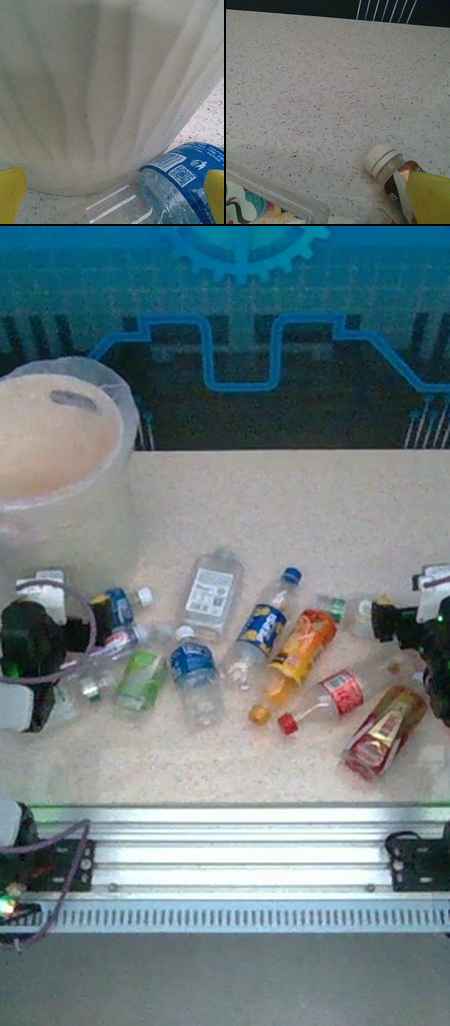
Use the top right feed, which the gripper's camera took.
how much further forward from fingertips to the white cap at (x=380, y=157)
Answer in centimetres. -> 5.5
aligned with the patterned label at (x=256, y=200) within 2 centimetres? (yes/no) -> No.
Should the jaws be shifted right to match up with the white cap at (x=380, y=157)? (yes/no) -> Yes.
